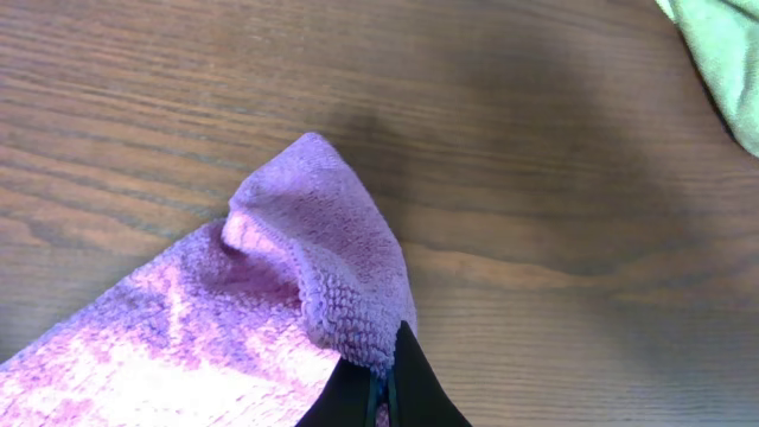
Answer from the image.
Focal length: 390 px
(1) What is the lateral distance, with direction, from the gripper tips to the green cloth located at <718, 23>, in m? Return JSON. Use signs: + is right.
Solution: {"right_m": 0.240}
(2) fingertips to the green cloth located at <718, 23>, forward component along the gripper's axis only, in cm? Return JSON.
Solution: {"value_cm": 23.2}
